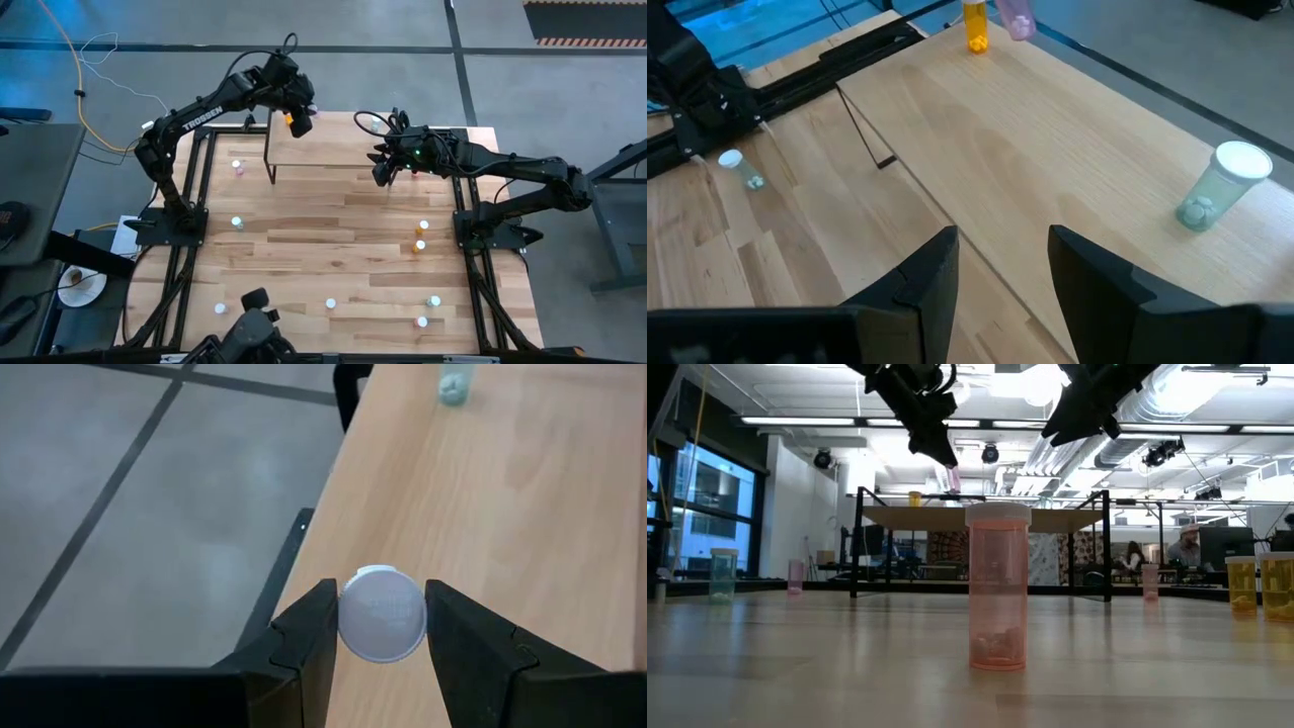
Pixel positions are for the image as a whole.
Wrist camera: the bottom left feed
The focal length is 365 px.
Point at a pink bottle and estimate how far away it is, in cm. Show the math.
Location: (382, 615)
Edge pixels: (382, 565), (382, 663)
Apparent size = 663 - 565 = 98 px
True size: about 2.7 cm
Depth = focal length * true size / apparent size = 365 * 2.7 / 98 = 10.1 cm
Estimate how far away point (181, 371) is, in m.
1.828
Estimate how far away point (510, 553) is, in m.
0.220
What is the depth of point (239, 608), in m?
1.280
